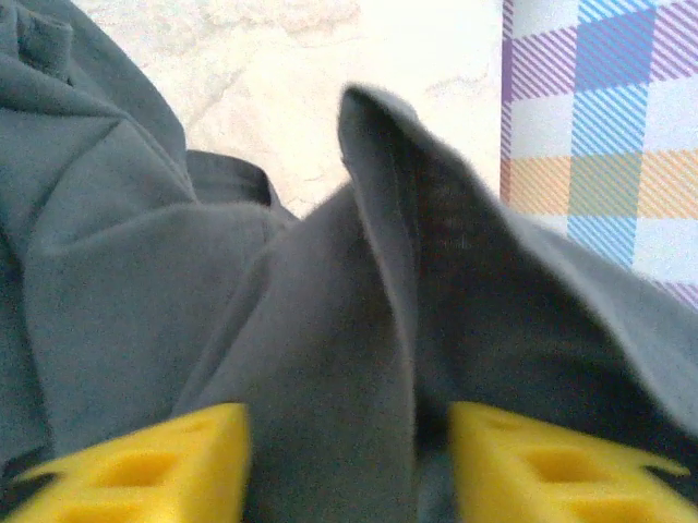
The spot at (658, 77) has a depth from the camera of 0.536 m.
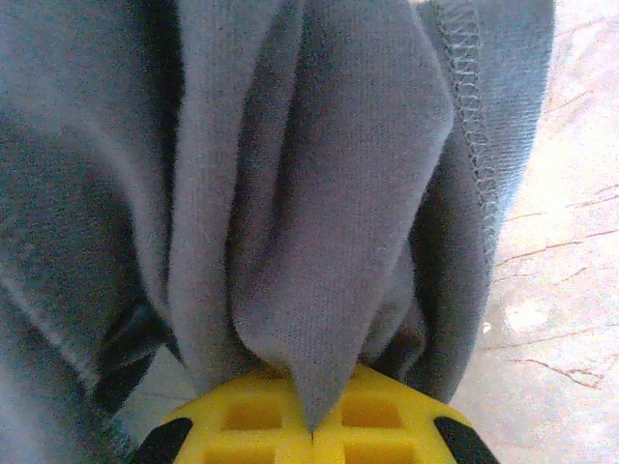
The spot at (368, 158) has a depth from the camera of 0.059 m.
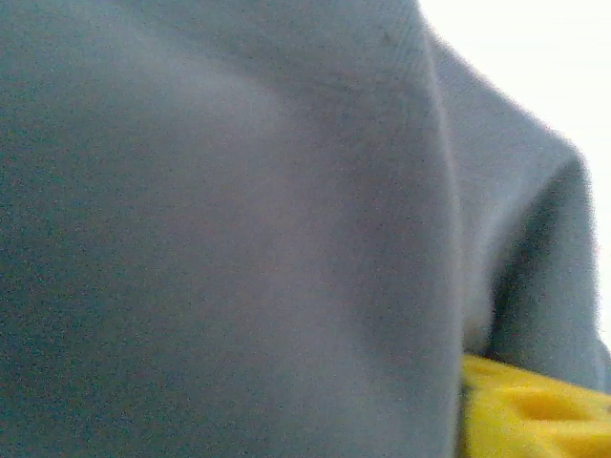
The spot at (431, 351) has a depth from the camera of 0.079 m.
